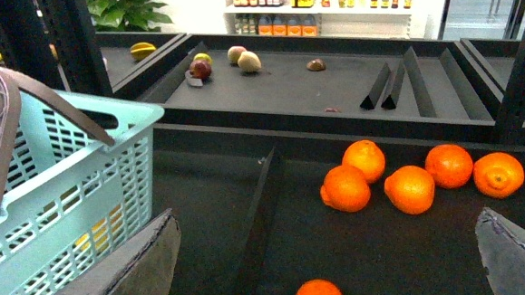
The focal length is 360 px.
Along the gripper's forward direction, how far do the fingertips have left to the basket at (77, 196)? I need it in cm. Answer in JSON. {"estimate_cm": 22.7}
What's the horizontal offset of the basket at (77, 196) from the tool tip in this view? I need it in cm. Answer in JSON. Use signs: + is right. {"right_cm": -24.0}
